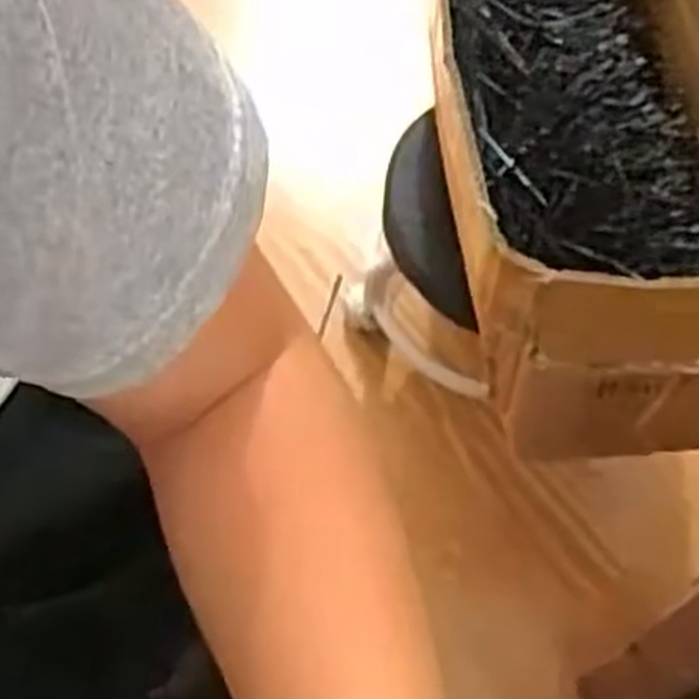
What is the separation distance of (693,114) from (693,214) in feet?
0.296

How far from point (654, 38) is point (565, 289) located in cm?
31.0

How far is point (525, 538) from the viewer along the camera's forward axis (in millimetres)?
1042

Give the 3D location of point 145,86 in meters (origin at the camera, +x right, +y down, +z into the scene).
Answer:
(-0.047, -0.060, 0.237)

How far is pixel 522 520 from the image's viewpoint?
41.07 inches

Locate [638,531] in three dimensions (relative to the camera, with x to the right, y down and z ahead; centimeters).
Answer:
(27.5, 17.3, 107.3)

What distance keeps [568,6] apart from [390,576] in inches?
26.61

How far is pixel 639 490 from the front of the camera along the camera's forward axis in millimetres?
1092

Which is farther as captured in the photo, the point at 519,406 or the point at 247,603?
the point at 519,406

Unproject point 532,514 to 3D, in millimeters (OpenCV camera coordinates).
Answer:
(171, 154, 1040)

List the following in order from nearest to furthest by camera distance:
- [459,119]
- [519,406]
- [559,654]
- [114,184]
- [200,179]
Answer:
1. [114,184]
2. [200,179]
3. [459,119]
4. [519,406]
5. [559,654]

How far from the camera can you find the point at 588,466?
110.7 centimetres

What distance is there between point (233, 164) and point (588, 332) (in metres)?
0.447

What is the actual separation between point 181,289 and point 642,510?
0.891m

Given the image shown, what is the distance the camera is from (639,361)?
703 millimetres

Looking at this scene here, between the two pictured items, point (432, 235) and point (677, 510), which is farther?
point (677, 510)

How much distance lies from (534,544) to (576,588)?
0.172 feet

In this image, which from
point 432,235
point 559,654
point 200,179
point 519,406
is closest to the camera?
point 200,179

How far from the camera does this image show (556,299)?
66.3 centimetres

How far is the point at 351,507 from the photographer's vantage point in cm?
30.9

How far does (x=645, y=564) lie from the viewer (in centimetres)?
105.1

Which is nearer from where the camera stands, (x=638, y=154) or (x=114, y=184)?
(x=114, y=184)

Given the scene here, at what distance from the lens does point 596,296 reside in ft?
2.136
